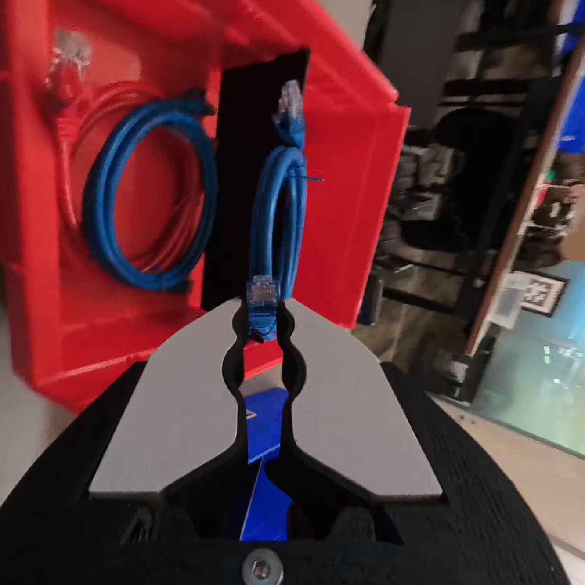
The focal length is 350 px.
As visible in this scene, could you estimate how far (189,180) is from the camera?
263mm

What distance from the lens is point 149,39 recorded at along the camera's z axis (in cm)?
22.6

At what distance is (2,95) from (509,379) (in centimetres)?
423.2

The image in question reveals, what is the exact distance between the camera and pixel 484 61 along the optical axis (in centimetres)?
337.5

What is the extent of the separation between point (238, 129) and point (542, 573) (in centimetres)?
27.7

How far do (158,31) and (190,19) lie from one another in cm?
2.7

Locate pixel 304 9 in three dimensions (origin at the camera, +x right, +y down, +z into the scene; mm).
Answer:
(4, -140, 196)

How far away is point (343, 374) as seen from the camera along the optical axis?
0.091 m

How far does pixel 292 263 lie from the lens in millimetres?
192

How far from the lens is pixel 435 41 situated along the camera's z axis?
51.8 cm

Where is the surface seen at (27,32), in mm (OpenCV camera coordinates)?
(-102, -98, 138)

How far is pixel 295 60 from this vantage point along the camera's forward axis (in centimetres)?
23.7

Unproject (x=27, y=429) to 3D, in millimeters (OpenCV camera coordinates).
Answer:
(-180, 94, 216)

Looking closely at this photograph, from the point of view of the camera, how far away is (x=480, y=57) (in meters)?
3.387

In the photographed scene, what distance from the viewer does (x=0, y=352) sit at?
19.4 centimetres
